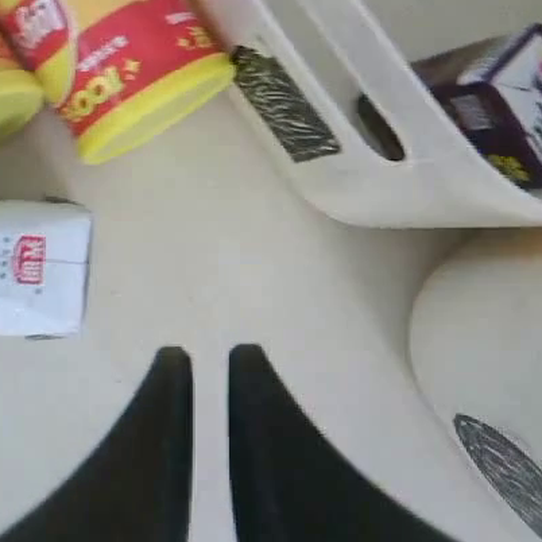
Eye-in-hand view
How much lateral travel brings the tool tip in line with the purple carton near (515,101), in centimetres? 10.6 cm right, more or less.
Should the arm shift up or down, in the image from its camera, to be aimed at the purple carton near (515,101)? Up.
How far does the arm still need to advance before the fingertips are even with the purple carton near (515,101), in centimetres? 12.8 cm or so.
